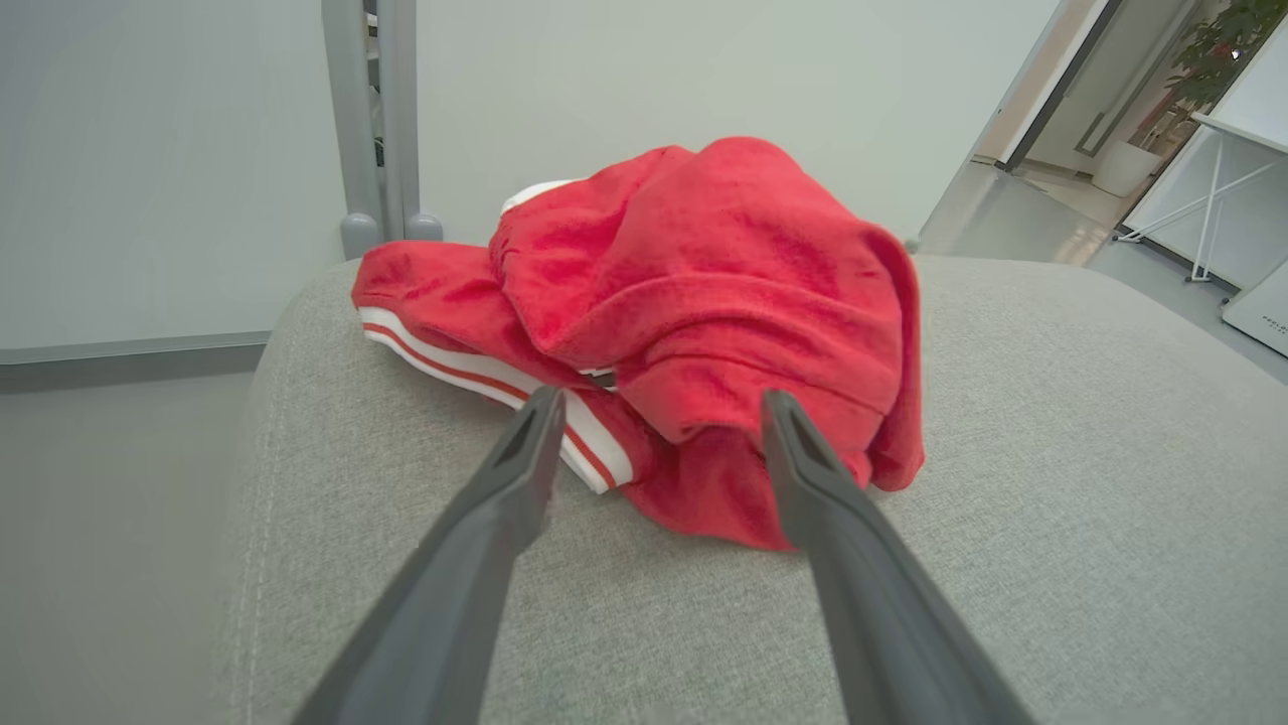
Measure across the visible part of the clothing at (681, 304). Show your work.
True size ≈ 12.6 cm
Opposite edges: (571, 467), (785, 152)
Size in pixels = √((785 - 571)² + (467 - 152)²) = 381 px
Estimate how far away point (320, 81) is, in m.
0.44
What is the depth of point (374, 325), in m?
0.20
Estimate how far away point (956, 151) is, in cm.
83.3
